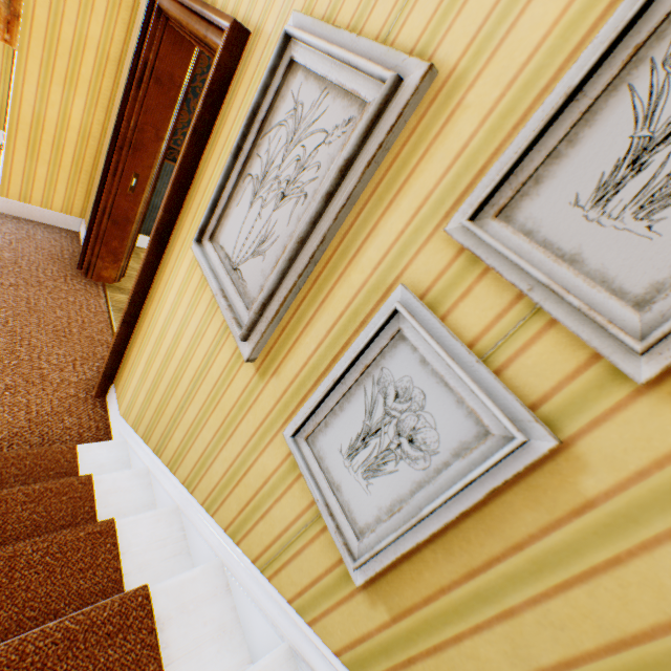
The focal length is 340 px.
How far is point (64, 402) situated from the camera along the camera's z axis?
2287 millimetres

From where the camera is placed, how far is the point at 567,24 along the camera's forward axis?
63 cm

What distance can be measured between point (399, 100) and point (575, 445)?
2.78ft

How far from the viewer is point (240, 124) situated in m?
1.45

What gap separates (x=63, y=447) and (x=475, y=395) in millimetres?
2204

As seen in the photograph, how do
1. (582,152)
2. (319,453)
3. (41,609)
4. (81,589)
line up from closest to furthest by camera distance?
(582,152) → (319,453) → (41,609) → (81,589)

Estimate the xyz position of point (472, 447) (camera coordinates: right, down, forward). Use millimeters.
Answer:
(273, 223, 669)

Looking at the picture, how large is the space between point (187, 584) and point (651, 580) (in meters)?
1.26

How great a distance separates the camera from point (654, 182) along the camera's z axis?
0.52 m

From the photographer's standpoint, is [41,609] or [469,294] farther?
[41,609]

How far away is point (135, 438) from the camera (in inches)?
78.7

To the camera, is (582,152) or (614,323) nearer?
(614,323)

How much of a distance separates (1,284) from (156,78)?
80.0 inches

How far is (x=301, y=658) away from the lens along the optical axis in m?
0.94

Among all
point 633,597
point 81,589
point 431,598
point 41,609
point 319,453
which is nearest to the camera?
point 633,597

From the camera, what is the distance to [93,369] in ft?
8.50

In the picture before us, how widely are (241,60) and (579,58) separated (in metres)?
1.44

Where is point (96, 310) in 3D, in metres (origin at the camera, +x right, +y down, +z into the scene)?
(-2.16, -0.22, 3.04)

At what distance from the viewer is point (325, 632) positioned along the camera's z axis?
2.95 ft

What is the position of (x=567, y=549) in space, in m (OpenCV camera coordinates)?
(0.39, 0.36, 0.56)

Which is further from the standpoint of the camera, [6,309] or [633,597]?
[6,309]

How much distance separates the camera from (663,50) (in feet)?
1.71

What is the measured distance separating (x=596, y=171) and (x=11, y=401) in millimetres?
3004
